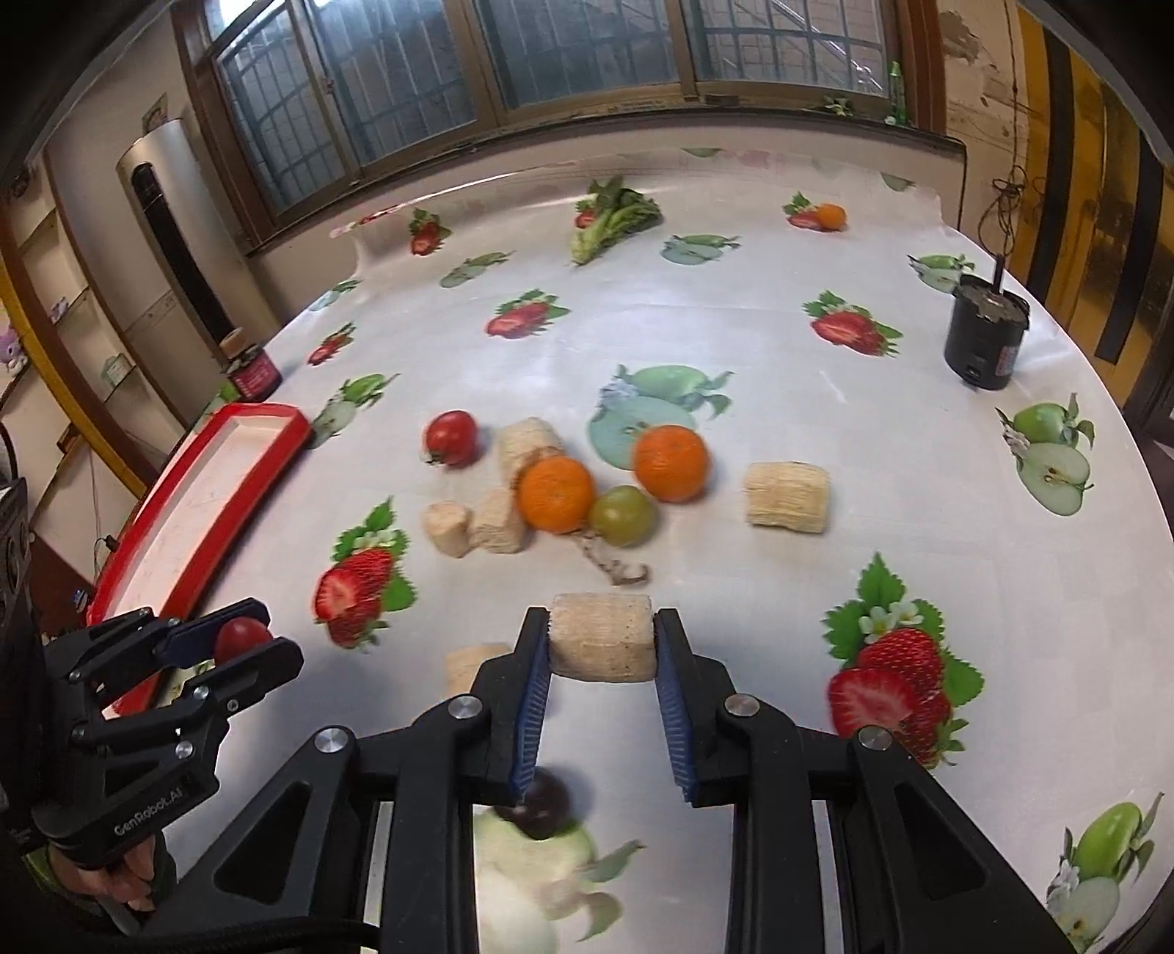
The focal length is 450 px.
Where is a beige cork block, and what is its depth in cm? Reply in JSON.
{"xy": [601, 634], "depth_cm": 10.3}
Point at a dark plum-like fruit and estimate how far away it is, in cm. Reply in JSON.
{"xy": [540, 816], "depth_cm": 12.3}
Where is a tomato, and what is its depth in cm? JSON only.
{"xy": [450, 439], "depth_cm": 24.3}
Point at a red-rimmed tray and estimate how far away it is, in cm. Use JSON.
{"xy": [213, 485], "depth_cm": 32.2}
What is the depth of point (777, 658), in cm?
15.9
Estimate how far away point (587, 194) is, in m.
0.493
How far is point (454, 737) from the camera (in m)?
0.062
